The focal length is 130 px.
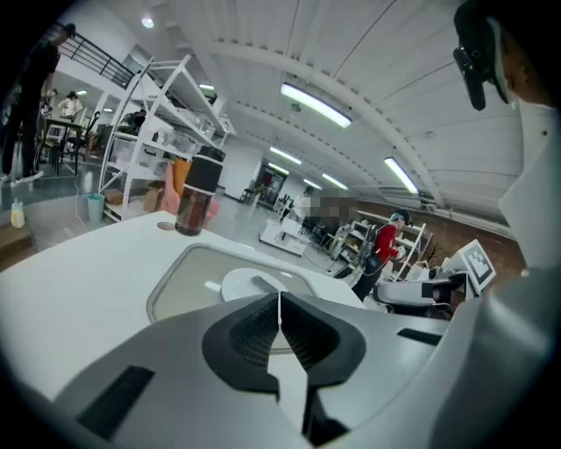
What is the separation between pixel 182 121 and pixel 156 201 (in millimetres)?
1094

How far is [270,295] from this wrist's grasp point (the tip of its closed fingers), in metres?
0.018

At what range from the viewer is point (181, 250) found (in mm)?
271

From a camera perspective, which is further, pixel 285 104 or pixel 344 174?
pixel 344 174

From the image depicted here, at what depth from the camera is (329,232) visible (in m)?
4.124

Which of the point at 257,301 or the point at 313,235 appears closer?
the point at 257,301

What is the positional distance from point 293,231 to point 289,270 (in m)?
2.392

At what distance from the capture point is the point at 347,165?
3.616 metres

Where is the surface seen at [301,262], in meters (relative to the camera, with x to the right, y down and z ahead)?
(0.441, 0.767, 2.626)

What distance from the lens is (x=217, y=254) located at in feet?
1.103

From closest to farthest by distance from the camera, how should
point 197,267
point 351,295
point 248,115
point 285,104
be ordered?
point 197,267, point 351,295, point 285,104, point 248,115

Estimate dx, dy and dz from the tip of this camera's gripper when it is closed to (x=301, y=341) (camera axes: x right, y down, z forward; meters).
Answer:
(0.007, 0.027, -0.037)

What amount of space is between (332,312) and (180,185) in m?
1.844

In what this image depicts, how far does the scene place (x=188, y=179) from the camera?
29.4 centimetres

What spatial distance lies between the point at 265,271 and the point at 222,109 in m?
3.847

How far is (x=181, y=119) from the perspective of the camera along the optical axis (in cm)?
118.6

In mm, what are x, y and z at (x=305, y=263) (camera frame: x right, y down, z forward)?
(542, 802, 2672)

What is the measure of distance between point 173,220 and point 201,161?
22.8cm

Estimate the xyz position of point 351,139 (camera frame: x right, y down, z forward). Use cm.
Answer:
(166.3, -196.2, 251.0)

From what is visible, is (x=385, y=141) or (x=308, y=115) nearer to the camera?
(x=385, y=141)

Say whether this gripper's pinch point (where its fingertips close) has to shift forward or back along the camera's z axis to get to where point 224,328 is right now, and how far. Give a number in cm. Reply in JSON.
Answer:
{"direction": "back", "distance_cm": 6.0}

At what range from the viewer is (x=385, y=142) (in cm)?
192.1

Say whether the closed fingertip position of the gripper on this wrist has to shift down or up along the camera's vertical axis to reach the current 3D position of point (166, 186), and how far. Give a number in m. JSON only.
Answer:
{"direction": "up", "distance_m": 0.497}

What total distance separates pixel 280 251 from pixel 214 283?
251.2cm

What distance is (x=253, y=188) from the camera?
17.174 ft

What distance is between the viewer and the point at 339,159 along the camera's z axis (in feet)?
11.548

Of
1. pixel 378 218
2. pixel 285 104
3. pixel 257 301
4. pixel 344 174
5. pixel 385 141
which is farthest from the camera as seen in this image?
pixel 344 174
